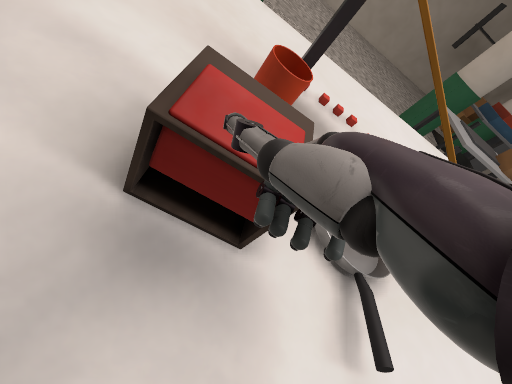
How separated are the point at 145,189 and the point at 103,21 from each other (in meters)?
0.363

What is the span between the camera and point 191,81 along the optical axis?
0.871 ft

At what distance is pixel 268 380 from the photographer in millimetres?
301

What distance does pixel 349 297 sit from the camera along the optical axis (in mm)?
439

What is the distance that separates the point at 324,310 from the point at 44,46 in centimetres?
58.3

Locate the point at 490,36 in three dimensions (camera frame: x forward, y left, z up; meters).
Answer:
(6.050, -5.682, 3.768)

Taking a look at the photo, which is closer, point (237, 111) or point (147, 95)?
point (237, 111)

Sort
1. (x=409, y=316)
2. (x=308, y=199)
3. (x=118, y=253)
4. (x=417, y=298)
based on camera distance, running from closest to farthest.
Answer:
(x=417, y=298) → (x=308, y=199) → (x=118, y=253) → (x=409, y=316)

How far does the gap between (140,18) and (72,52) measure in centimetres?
20.2

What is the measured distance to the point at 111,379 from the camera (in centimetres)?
23.0

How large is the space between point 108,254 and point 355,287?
406 millimetres

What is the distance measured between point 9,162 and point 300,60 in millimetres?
510

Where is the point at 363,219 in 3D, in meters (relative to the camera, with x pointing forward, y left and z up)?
(0.078, -0.033, -0.009)

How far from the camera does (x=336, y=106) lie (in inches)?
31.51

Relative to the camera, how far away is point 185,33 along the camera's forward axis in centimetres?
58.4

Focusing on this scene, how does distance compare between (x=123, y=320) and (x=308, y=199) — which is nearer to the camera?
(x=308, y=199)

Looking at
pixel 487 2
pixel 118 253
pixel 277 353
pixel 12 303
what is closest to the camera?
pixel 12 303

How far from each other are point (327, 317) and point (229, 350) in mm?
175

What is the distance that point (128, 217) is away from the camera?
1.016 feet

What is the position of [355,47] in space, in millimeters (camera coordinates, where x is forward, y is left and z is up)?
(5462, -2177, 3161)

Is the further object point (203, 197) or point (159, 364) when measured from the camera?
point (203, 197)

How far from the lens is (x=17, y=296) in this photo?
22.5 centimetres

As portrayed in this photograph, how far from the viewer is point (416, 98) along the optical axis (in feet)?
20.433
